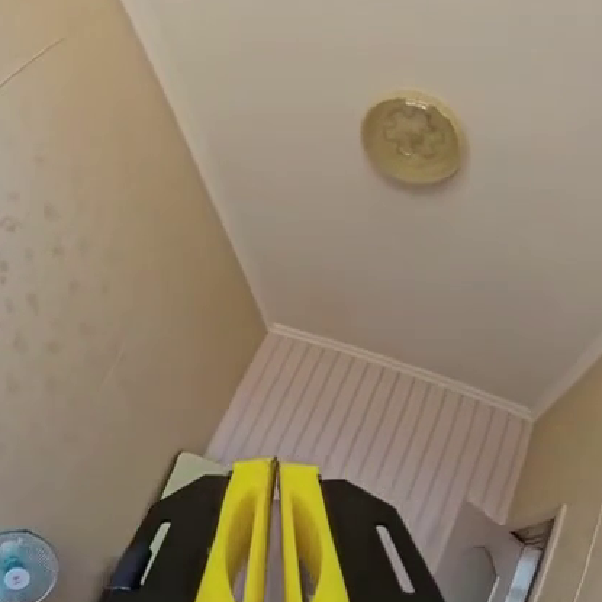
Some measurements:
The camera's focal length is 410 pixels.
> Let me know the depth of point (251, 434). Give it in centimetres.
310 cm
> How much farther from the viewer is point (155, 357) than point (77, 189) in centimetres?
68 cm
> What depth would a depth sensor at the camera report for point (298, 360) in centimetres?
351 cm
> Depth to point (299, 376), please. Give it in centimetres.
341 cm
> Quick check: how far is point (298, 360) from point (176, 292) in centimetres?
134 cm
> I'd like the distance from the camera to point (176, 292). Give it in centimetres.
258 cm
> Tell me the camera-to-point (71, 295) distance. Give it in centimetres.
183 cm
